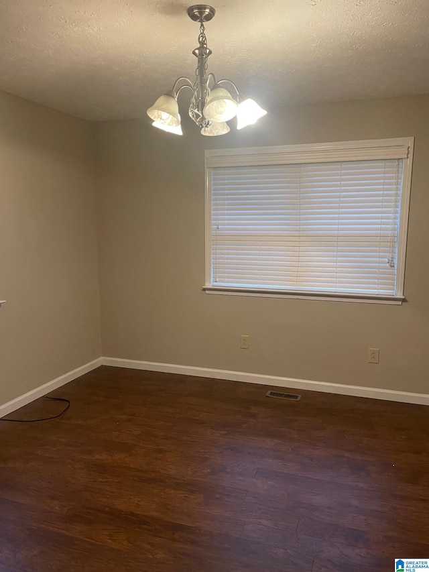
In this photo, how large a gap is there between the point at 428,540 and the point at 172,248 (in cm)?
283

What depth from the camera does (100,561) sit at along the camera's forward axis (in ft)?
5.82

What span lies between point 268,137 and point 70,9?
192cm

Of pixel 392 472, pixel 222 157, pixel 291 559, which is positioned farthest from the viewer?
pixel 222 157

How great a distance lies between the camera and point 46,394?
350cm

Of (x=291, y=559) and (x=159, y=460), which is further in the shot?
(x=159, y=460)

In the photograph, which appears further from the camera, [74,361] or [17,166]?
[74,361]

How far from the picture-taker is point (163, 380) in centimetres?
382

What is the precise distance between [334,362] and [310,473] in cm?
129

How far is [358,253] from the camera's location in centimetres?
333

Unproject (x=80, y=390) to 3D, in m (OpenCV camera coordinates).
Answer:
(-1.17, 0.92, 3.59)

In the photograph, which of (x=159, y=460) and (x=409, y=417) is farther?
(x=409, y=417)

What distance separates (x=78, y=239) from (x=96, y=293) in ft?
1.96

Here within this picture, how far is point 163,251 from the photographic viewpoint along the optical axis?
3869 millimetres

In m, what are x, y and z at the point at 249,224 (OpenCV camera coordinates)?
(0.30, -0.54, 3.61)

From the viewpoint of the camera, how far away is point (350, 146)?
322 centimetres

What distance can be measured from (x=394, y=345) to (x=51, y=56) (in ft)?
10.4

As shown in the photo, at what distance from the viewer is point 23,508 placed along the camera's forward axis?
2098mm

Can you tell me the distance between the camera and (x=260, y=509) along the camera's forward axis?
209cm

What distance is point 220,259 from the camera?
12.3 feet

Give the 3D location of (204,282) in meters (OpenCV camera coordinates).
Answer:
(-0.09, -0.03, 3.79)

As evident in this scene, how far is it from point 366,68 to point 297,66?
43 cm

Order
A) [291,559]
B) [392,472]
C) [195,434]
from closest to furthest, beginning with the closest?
1. [291,559]
2. [392,472]
3. [195,434]
